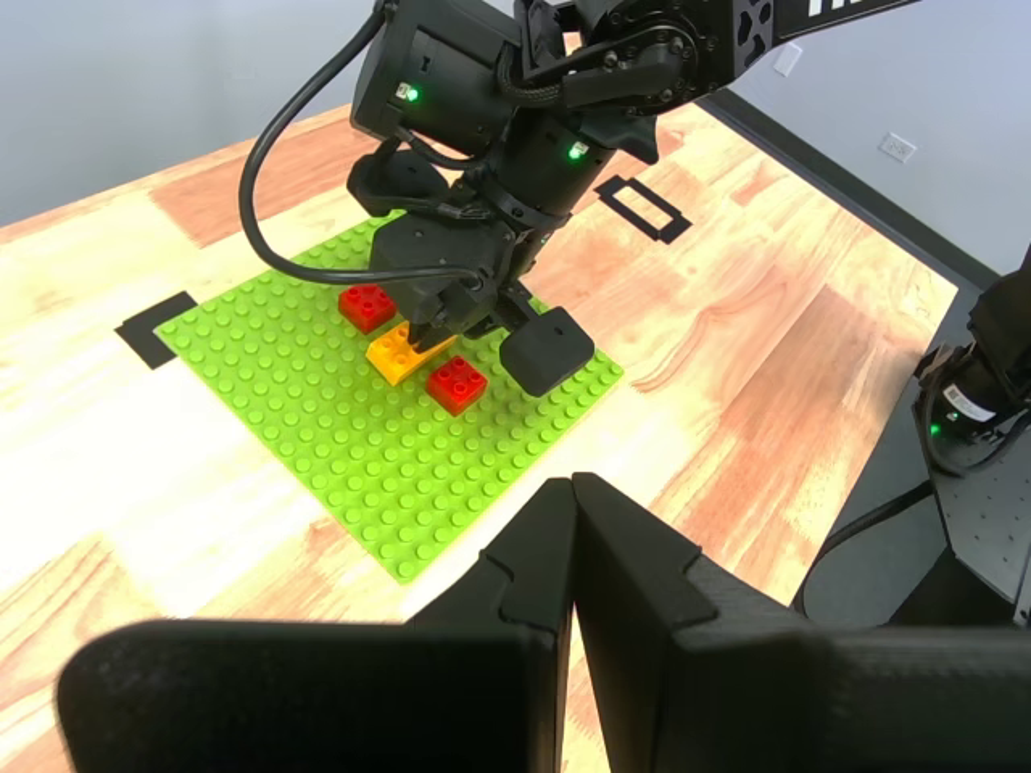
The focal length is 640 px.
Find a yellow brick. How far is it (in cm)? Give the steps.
Location: (392, 355)
Edge pixels: (396, 327), (423, 363)
Apparent span = sqrt((423 - 396)**2 + (363 - 327)**2) = 45 px
Real span ~ 3.4 cm
Depth = focal length * real span / apparent span = 640 * 3.4 / 45 = 48.4 cm
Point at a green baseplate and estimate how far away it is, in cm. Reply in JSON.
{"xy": [406, 474], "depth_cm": 42.3}
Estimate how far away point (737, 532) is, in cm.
46.8
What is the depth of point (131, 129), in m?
1.052
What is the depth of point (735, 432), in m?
0.521
